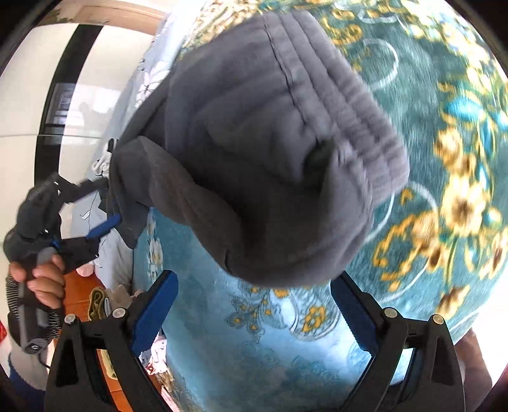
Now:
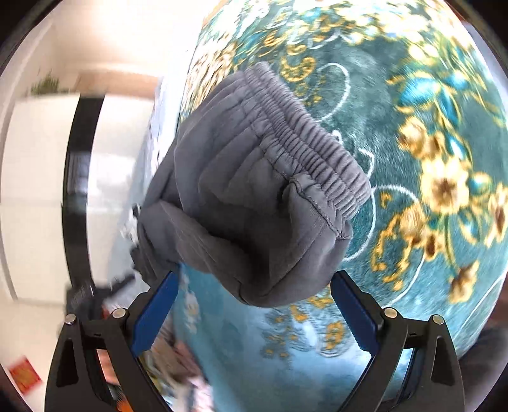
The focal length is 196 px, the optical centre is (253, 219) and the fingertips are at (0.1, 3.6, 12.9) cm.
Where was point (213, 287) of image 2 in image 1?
[183, 239]
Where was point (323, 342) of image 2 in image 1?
[300, 323]
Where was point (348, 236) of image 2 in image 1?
[370, 225]
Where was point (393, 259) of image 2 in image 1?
[397, 258]
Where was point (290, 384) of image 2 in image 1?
[256, 358]
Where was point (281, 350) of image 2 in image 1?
[251, 322]
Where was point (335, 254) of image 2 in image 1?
[356, 241]
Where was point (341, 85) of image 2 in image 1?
[389, 65]
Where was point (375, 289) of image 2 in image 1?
[370, 284]
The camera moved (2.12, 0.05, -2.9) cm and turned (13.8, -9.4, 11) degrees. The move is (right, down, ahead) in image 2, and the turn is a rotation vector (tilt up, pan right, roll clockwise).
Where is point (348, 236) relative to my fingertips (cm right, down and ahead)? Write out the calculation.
Same point in image 1: (370, 225)
Lens distortion: too large to triangulate
Estimated depth ~ 11.2 cm
Right of the camera ~ 5.9 cm
Down from the camera ~ 1.1 cm
From the fingertips = (right, down, depth) - fingertips = (5.9, 1.1, 11.2) - (0.1, 3.6, 12.9) = (5.8, -2.5, -1.7) cm
If I closed now, would that point be between the fingertips? no
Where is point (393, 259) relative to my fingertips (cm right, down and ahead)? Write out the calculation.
Same point in image 1: (397, 258)
Lens distortion: too large to triangulate
Estimated depth ~ 11.0 cm
Right of the camera ~ 9.8 cm
Down from the camera ~ 2.8 cm
From the fingertips = (right, down, depth) - fingertips = (9.8, 2.8, 11.0) - (0.1, 3.6, 12.9) = (9.7, -0.8, -1.9) cm
If I closed now, would that point be between the fingertips? no
